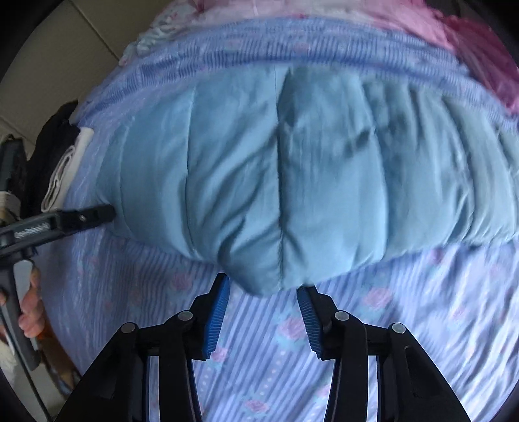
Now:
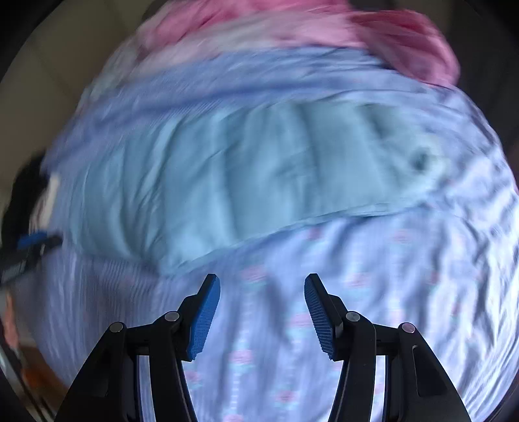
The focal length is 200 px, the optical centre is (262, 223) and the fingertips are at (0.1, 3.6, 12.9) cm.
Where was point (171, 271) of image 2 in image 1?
[280, 288]
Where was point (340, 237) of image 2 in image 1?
[453, 265]
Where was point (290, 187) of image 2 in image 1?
[453, 201]
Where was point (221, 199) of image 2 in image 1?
[384, 196]
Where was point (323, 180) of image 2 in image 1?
[479, 201]
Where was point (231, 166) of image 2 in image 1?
[386, 154]
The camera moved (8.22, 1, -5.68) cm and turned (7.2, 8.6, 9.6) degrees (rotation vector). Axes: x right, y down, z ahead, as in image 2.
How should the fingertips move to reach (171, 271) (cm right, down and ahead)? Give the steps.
Same point in image 1: (280, 288)
Lens distortion: too large to triangulate
Depth by eye ≈ 17.3 cm
Right of the camera ≈ -8.6 cm
Down from the camera ≈ 4.6 cm
From the fingertips = (right, down, depth) - fingertips = (-8.6, 4.6, 17.3) - (0.1, 3.6, 12.9) = (-8.7, 1.0, 4.4) cm
Would closing now pinch that exact spot? no
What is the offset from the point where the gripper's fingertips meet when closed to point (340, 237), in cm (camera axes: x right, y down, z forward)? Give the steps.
Same point in image 1: (453, 265)
Lens distortion: too large to triangulate
Depth by eye ≈ 18.8 cm
Right of the camera ≈ 7.7 cm
Down from the camera ≈ 1.4 cm
From the fingertips = (right, down, depth) - fingertips = (7.7, 1.4, 18.8) - (0.1, 3.6, 12.9) = (7.6, -2.2, 5.9) cm
Would closing now pinch that exact spot? no
